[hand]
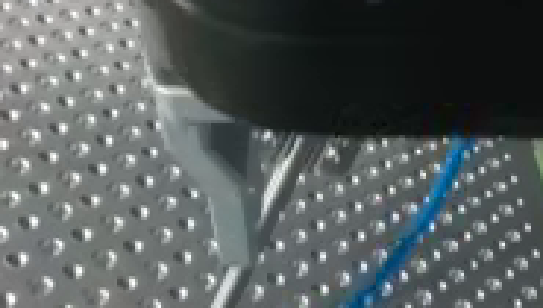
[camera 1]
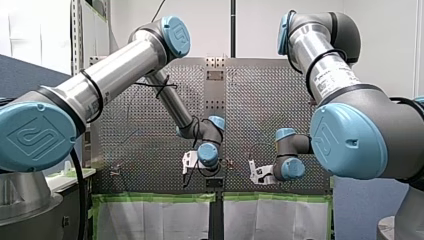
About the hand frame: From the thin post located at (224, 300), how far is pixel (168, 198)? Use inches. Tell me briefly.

Straight line: 3.8in.

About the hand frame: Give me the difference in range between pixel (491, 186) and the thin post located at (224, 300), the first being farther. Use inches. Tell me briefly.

7.0in more distance.

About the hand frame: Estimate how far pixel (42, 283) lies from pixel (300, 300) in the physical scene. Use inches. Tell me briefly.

Looks like 4.0in.

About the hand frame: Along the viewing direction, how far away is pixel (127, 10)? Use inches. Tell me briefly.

That's 19.3in.

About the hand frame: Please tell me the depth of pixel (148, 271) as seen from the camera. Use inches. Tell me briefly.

Depth: 14.0in.

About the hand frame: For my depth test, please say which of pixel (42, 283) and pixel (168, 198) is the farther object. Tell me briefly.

Pixel (168, 198) is the farther one.

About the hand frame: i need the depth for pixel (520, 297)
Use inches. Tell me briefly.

Its depth is about 16.3in.

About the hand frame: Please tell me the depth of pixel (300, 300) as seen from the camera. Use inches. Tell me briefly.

It's 14.5in away.

